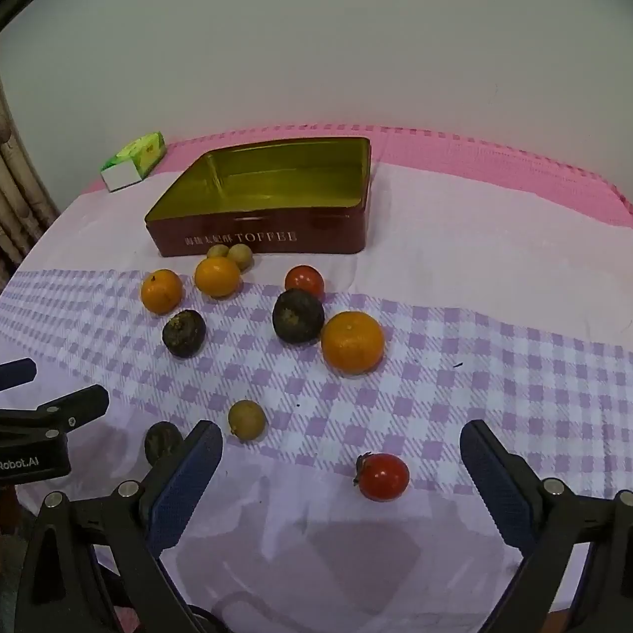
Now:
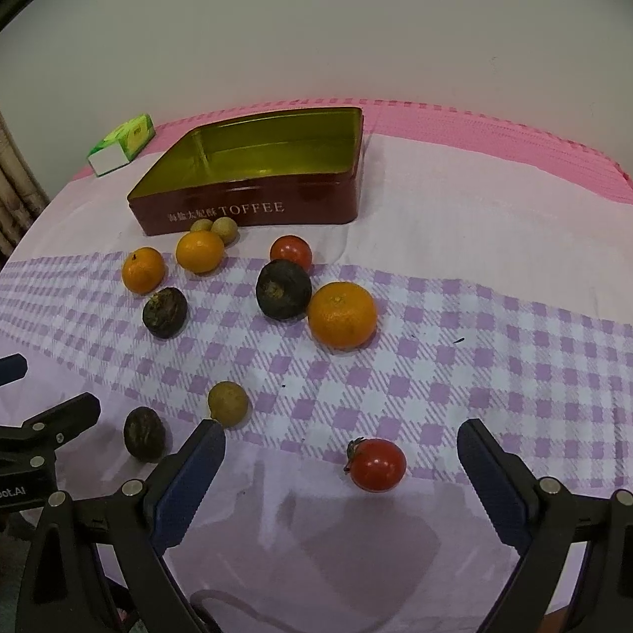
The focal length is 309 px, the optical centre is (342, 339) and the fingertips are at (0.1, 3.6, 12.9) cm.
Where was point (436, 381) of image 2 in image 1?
[437, 402]
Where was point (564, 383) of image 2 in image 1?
[556, 402]
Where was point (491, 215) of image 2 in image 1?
[490, 244]
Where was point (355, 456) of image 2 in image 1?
[363, 468]
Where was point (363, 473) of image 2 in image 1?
[370, 484]
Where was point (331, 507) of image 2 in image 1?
[341, 515]
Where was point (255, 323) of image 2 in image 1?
[270, 347]
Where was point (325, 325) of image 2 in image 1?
[337, 351]
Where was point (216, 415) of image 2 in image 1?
[236, 431]
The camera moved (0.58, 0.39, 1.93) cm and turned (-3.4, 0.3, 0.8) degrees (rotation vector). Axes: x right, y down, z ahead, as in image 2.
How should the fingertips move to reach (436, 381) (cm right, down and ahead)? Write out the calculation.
Same point in image 1: (437, 402)
Lens distortion: small
Corrected for the turn = (437, 402) rotated by (3.4, -0.3, -0.8) degrees = (435, 382)
Parallax in x = 435 − 436 = -1 px, too small to triangulate
Depth ≈ 18.2 cm
Right of the camera ≈ 5.8 cm
Down from the camera ≈ 2.6 cm
From the fingertips = (right, down, depth) − fingertips = (5.8, 2.6, 18.2) − (0.1, 3.6, 12.9) = (5.7, -1.0, 5.3) cm
If I closed now, would that point be between the fingertips? no
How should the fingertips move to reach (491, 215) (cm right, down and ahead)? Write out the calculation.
Same point in image 1: (490, 244)
Lens distortion: too large to triangulate
Depth ≈ 25.4 cm
Right of the camera ≈ 14.2 cm
Down from the camera ≈ -11.9 cm
From the fingertips = (right, down, depth) − fingertips = (14.2, -11.9, 25.4) − (0.1, 3.6, 12.9) = (14.1, -15.5, 12.5) cm
If I closed now, would that point be between the fingertips? no
